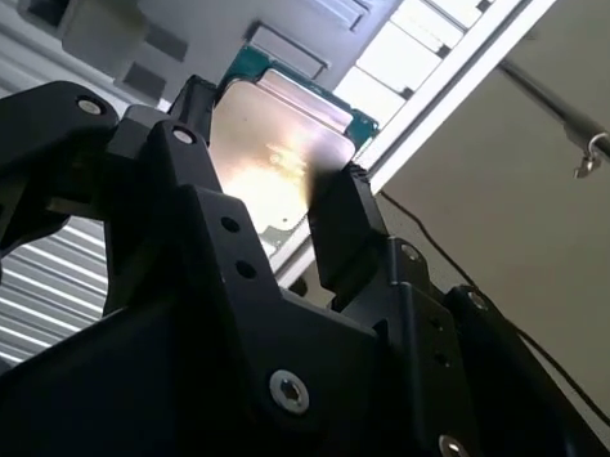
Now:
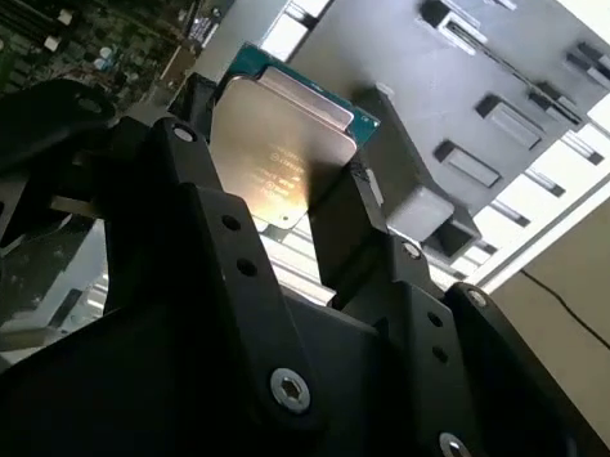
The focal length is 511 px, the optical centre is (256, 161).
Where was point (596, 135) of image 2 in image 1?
[434, 18]
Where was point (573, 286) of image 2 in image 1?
[541, 268]
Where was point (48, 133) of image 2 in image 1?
on the gripper
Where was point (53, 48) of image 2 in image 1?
out of view
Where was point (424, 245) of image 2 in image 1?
hidden
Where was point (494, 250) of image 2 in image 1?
hidden
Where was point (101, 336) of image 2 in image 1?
on the gripper
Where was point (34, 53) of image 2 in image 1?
out of view
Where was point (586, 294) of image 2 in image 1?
[555, 277]
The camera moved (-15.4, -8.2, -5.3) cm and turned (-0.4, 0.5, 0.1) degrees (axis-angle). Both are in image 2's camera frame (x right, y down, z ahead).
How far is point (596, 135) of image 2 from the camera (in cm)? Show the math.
Match in image 1: (434, 18)
Lens distortion: small
Corrected for the turn = (434, 18) rotated by (0.4, -0.5, -0.1) degrees = (429, 14)
Parallax in x = 429 - 596 = -167 px
Pixels from centre = 429 - 256 = 173 px
Depth = (focal length × move right - pixels from centre × move ahead) / parallax = (511 × (-15.4) - 173 × (-5.3)) / (-167) = (-7869.4 - (-916.9)) / (-167) = -6952.5 / (-167) = 41.6 cm
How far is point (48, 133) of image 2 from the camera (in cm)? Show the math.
Match in image 1: it moves with the camera, so can't triangulate
Depth ≈ 9.2 cm
